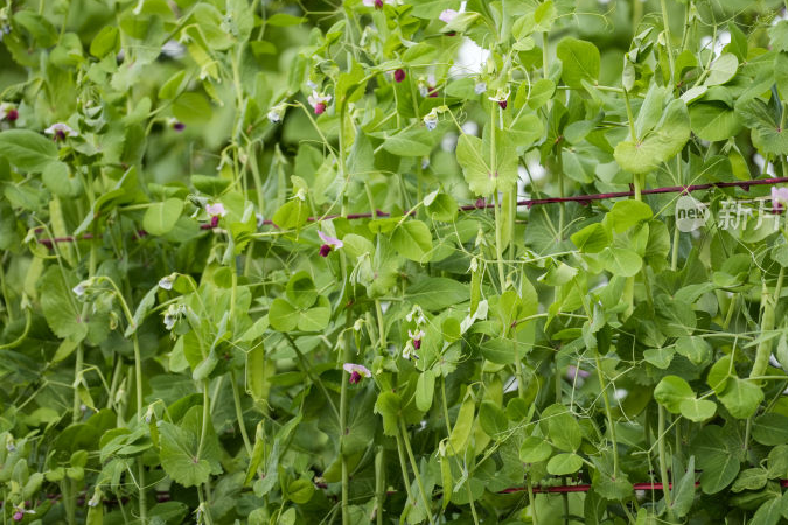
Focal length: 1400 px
Operator: distance from the horizontal trellis wire @ (543, 202) to the thin green stem @ (140, 419)? Use m.
Robot: 0.46
Operator: Compute the norm of the vector from the spot at (764, 229) to the hanging pea pod @ (766, 328). Use m.
Robot: 0.10
Operator: What depth would a depth sensor at the camera report for the green stalk @ (608, 418)? Use m.
Robot: 1.26
Operator: depth from camera for the thin green stem @ (140, 419)
Use m.
Robot: 1.41
